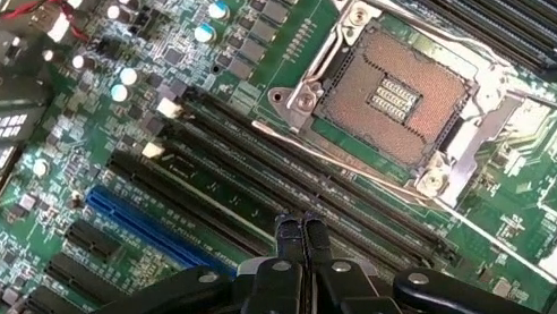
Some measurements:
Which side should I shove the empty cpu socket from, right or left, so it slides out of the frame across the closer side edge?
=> left
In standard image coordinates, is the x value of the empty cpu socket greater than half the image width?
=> yes
